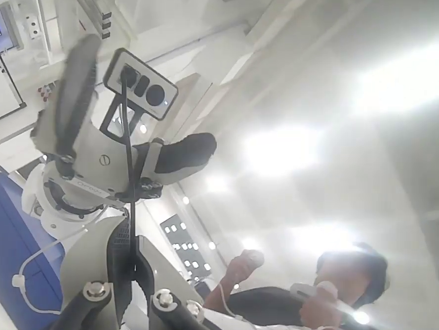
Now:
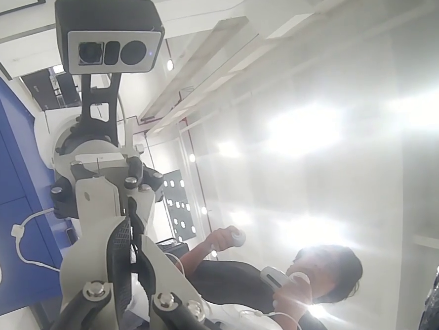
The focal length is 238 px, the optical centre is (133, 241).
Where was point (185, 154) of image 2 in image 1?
[178, 198]
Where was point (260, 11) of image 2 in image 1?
[209, 65]
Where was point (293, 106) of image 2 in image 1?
[263, 132]
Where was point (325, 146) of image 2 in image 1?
[305, 157]
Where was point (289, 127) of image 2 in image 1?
[266, 151]
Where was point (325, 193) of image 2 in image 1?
[323, 199]
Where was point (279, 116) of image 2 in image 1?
[253, 143]
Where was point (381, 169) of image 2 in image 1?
[368, 162]
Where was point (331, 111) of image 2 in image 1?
[299, 126]
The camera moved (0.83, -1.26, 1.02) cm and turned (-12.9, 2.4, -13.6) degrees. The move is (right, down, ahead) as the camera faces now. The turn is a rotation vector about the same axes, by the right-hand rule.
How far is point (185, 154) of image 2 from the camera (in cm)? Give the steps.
Match in image 1: (178, 198)
Lens distortion: small
With the camera's turn undone = (178, 198) rotated by (12.9, -2.4, 13.6) degrees = (186, 152)
Parallax in y = 152 − 154 = -2 px, too small to triangulate
Estimated depth ≈ 755.2 cm
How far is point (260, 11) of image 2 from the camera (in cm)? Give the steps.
Match in image 1: (209, 65)
Lens distortion: too large to triangulate
Estimated depth ≈ 370.1 cm
